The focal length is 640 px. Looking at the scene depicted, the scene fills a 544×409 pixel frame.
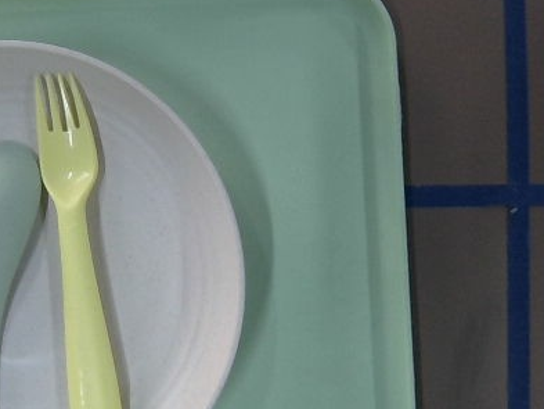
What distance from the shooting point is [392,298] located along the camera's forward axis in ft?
0.945

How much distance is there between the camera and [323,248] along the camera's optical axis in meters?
0.291

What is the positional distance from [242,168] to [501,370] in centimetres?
14.7

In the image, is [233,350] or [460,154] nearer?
[233,350]

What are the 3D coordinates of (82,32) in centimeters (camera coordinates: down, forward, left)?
(-7.8, 28.9, 8.6)

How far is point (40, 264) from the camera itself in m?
0.277

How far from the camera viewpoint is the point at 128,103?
269 mm

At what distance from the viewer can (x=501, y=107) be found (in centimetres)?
30.1

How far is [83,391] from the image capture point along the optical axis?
26.9cm

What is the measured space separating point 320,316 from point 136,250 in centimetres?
8.7

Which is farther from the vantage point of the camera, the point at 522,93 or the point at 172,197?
the point at 522,93

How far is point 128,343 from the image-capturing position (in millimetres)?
279

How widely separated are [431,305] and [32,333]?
0.179 meters

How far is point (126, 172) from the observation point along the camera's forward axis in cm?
28.0

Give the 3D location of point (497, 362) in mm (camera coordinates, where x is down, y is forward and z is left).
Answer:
(71, 294, -100)

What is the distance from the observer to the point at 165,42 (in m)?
0.291

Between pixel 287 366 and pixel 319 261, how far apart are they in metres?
0.049

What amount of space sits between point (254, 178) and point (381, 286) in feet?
0.244

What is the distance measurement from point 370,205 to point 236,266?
71 mm

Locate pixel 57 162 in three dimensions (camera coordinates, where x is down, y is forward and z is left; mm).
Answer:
(-18, 273, 93)
